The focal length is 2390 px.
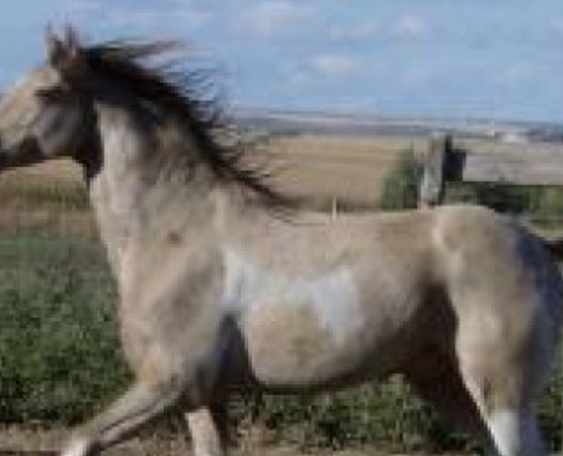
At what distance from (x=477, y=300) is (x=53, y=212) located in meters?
16.1

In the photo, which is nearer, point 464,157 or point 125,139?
point 125,139

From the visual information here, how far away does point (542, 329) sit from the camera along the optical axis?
32.1 ft

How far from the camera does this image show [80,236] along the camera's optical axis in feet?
83.1

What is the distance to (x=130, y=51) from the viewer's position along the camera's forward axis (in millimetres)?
10316

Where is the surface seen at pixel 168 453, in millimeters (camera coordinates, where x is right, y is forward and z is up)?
(-676, 14295, -1347)

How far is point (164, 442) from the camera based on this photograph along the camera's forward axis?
1466cm

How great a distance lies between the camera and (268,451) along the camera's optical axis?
14.6 m

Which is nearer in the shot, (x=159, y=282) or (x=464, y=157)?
(x=159, y=282)

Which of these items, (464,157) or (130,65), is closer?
(130,65)

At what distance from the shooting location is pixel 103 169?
10221mm

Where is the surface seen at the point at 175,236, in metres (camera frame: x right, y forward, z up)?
(-0.44, 9.96, -0.03)

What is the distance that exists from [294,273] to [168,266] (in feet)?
1.73

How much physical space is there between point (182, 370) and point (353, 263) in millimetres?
834

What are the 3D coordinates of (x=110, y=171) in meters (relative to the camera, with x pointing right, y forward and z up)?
(-0.73, 10.19, 0.24)

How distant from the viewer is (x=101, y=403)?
15470 mm

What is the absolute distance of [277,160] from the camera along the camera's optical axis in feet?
36.5

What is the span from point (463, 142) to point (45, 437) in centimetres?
323

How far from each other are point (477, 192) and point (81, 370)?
10.1ft

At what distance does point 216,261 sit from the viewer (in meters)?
9.84

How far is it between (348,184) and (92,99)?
2419 inches
